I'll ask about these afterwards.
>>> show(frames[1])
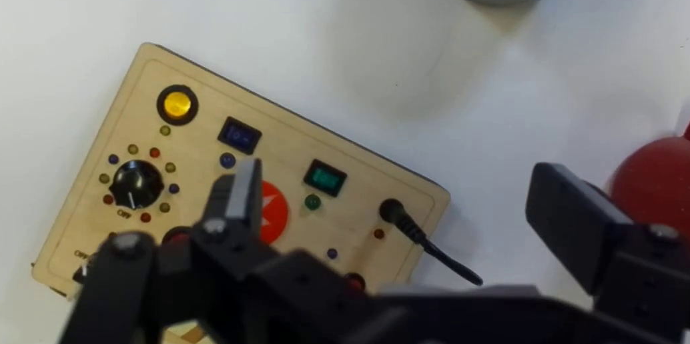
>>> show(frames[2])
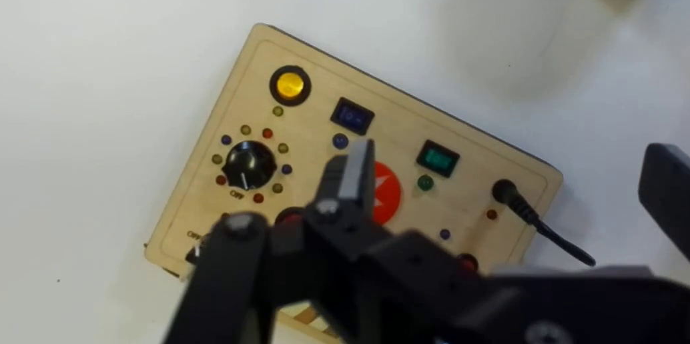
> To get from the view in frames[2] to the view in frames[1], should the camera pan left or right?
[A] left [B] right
[B] right
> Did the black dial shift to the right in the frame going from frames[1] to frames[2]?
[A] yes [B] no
[A] yes
